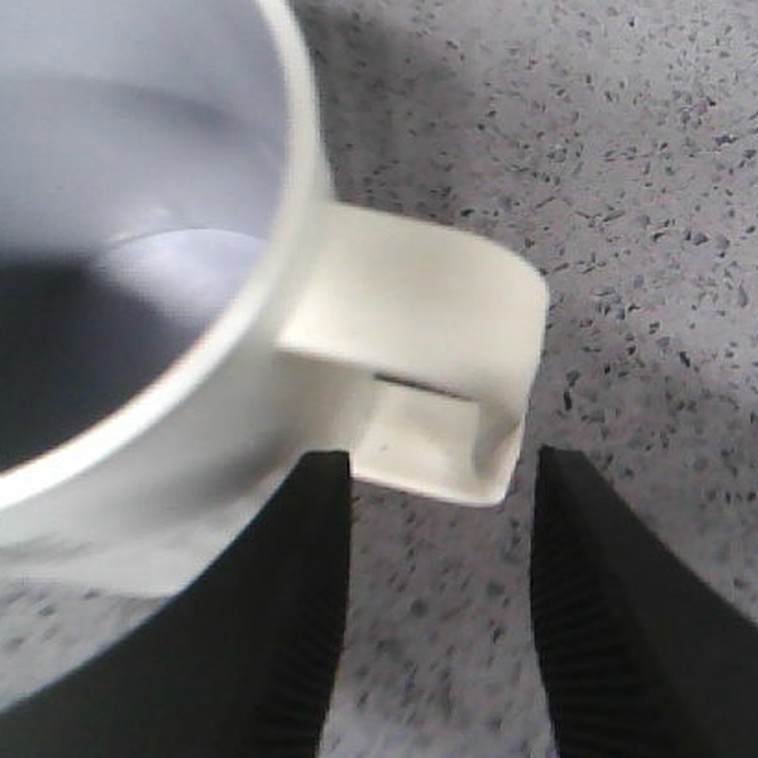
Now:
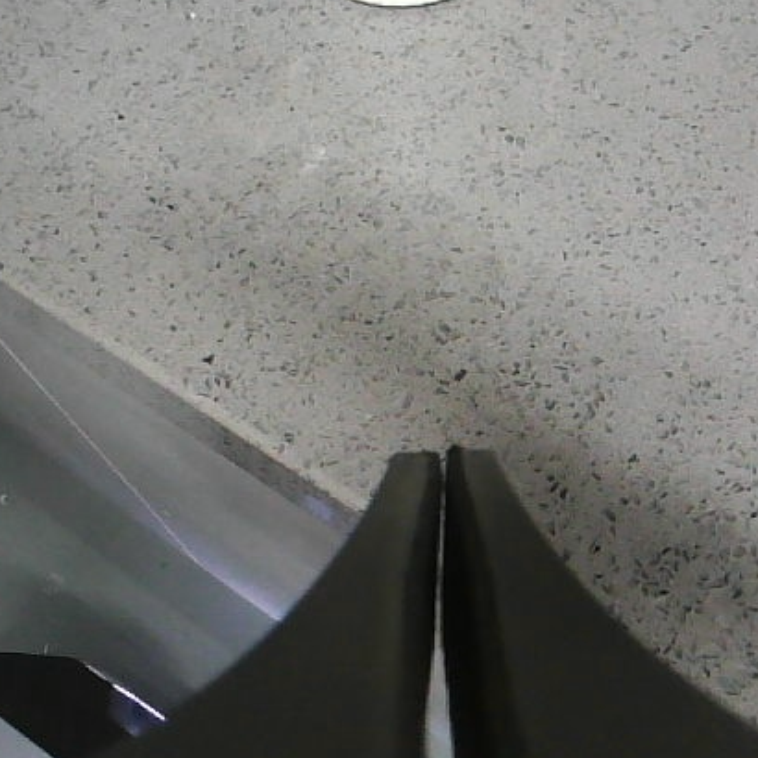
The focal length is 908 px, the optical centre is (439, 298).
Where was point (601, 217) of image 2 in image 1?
out of view
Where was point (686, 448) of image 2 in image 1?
out of view
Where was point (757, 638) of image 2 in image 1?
out of view
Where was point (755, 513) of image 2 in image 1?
out of view
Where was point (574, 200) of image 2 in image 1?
out of view
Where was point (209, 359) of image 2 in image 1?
out of view
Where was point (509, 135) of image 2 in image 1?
out of view
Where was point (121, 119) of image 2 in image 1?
out of view
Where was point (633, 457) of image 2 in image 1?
out of view
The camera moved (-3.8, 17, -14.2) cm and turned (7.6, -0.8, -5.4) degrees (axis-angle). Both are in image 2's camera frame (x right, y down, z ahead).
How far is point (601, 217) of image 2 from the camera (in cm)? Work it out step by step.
Same point in image 1: out of view, so can't triangulate
Estimated depth ≈ 26.3 cm
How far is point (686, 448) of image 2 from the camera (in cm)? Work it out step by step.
Same point in image 1: out of view, so can't triangulate
Estimated depth ≈ 22.6 cm
